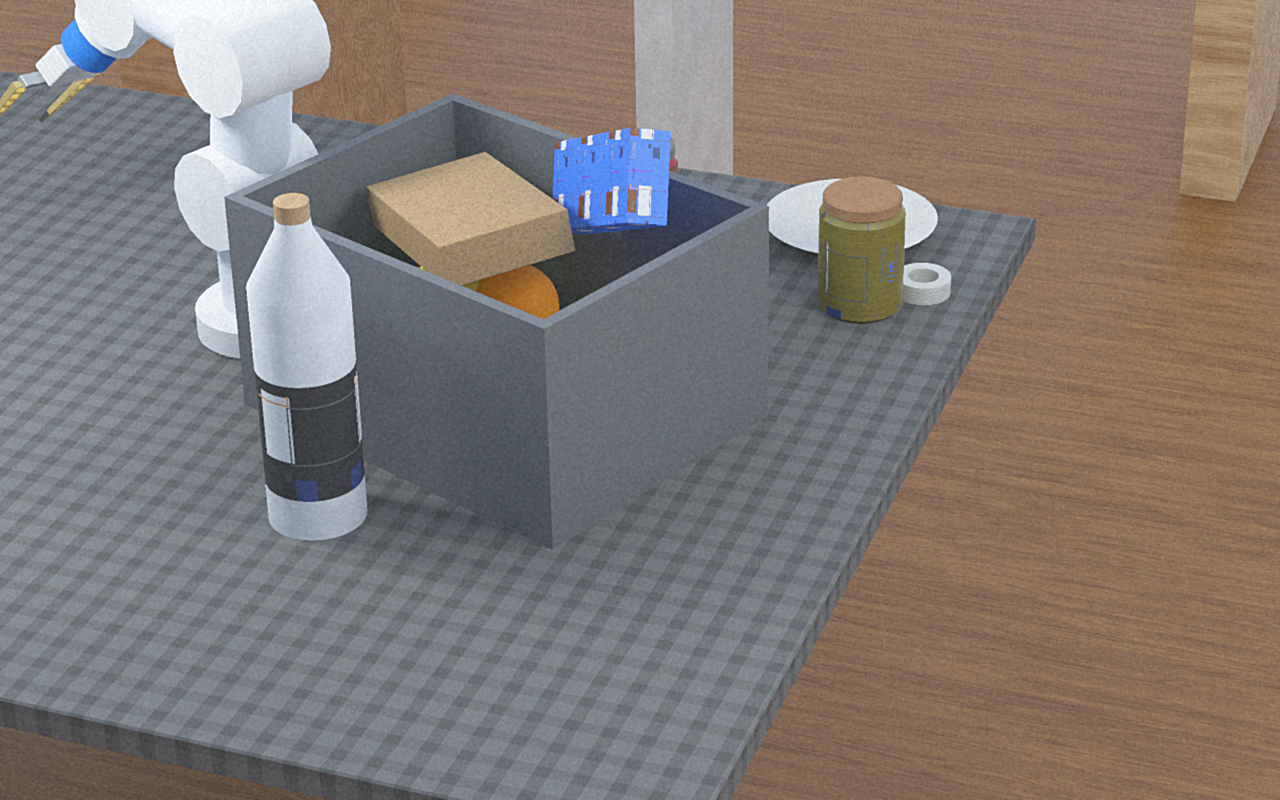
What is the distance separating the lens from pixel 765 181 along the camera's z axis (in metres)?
3.121

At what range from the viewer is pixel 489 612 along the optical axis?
2.402 meters

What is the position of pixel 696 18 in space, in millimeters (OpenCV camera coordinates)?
(79, -530, 3946)

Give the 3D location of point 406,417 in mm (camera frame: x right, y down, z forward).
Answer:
(-210, 16, 2552)

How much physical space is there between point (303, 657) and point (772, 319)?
0.708 metres

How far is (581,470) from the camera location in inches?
97.63

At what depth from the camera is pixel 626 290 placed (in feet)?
8.023

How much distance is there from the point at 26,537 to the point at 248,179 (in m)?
0.418

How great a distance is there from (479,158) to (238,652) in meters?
0.603

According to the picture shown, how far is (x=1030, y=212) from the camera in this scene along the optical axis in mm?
4466

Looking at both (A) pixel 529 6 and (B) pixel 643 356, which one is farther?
(A) pixel 529 6

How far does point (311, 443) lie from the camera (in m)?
2.455

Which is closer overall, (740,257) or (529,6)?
(740,257)

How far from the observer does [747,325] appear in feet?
8.544

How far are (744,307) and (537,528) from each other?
290mm

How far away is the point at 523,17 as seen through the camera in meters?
5.194

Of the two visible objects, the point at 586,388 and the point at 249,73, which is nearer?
the point at 586,388
